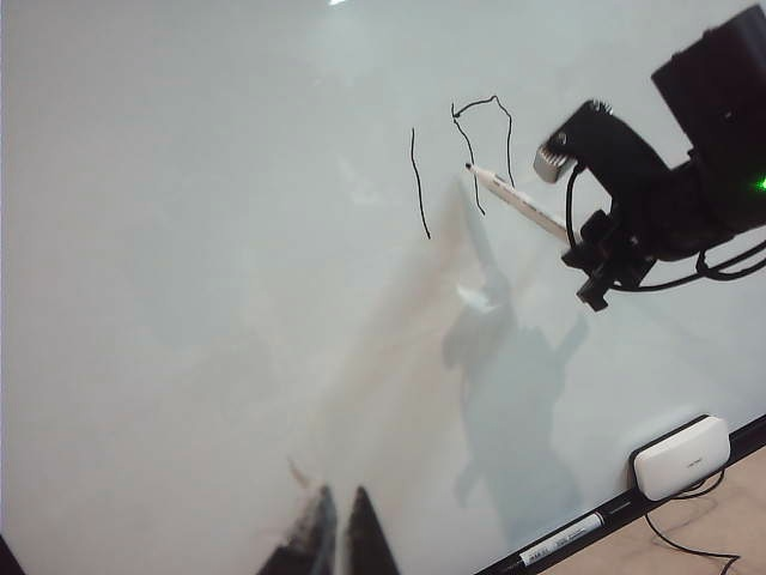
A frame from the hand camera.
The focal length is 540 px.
Estimate the straight-line distance from the gripper tips to the marker pen at (517, 204). A rough figure will do. Tell me briefly.
=> approx 0.43 meters
